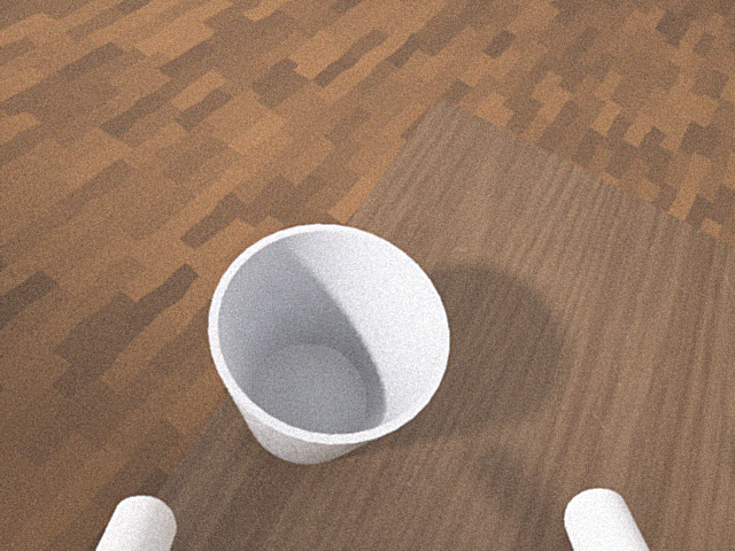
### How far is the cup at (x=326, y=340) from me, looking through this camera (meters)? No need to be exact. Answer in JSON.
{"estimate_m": 0.29}

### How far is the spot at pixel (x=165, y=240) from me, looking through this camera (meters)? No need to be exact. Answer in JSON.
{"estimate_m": 0.31}

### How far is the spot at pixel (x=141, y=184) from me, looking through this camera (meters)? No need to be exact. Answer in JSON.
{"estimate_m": 0.33}

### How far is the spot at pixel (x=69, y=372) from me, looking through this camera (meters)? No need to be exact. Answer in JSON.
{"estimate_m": 0.27}

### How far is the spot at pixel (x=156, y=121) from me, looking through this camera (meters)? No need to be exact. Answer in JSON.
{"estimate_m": 0.36}

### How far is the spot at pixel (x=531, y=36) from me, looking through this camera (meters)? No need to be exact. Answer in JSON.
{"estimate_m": 0.48}

